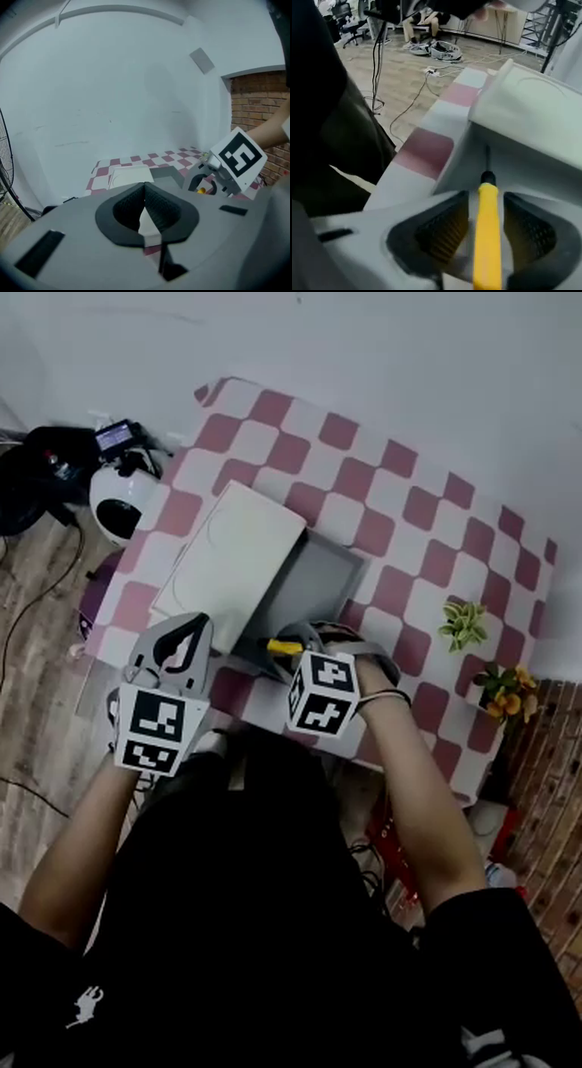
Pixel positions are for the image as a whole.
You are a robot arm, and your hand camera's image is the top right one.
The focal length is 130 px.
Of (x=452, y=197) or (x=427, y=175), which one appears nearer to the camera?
(x=452, y=197)

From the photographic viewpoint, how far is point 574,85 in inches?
21.35

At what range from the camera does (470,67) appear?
311 millimetres

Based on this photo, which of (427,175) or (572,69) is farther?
(572,69)

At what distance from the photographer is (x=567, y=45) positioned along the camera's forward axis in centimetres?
69.0

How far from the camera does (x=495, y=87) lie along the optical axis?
15.5cm

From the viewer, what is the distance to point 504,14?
1.581 metres

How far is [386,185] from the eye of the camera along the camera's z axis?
19.2cm

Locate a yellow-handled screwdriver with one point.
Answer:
(486, 244)

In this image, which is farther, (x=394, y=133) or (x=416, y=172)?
(x=394, y=133)

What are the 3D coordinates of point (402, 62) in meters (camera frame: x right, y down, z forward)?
(-0.649, -1.301, 2.073)

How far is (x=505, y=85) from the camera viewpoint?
15.7 cm

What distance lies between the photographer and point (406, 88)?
1.681 meters

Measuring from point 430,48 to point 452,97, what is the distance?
2228mm

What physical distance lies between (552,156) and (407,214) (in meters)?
0.136

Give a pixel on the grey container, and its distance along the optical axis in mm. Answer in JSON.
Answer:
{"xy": [539, 178], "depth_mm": 145}

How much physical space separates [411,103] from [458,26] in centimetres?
218.9

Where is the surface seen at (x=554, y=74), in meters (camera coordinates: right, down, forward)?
(1.229, -0.789, 0.968)

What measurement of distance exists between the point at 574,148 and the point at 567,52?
1.448m
